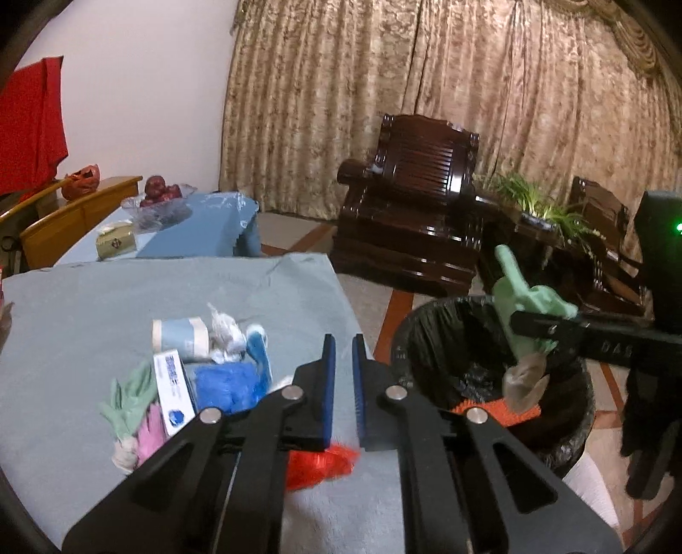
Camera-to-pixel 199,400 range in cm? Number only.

21

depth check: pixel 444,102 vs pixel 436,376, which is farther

pixel 444,102

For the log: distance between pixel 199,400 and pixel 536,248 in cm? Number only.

228

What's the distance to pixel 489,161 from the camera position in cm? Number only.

158

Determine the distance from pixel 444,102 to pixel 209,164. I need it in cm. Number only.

211

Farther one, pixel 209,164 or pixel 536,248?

pixel 209,164

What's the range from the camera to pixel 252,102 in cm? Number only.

188

